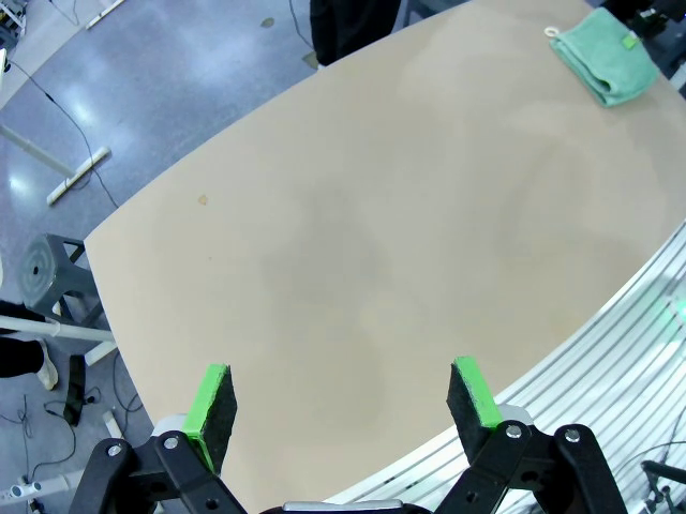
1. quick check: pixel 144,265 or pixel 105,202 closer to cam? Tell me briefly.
Pixel 144,265, I think.
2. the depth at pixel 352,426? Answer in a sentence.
I'd say 49.8cm.
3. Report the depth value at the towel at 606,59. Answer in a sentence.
The towel at 606,59 sits about 55.9cm away.
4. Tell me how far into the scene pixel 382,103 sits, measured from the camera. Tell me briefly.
Estimated at 61.2cm.
